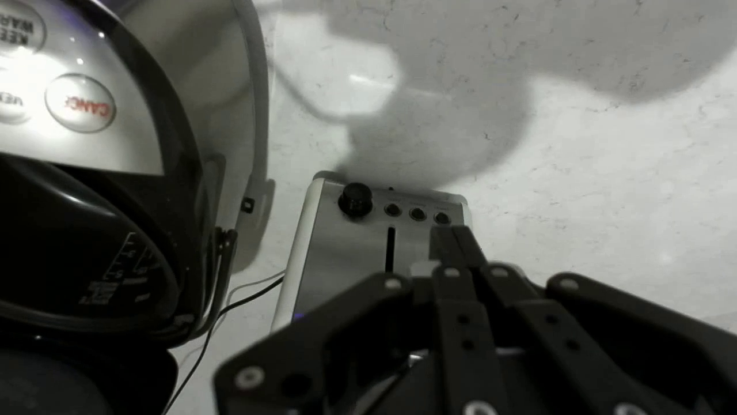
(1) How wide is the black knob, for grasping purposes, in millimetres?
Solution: 29 mm.
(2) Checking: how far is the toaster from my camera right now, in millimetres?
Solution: 329 mm.
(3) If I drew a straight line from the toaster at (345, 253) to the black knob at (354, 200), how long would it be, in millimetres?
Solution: 46 mm.
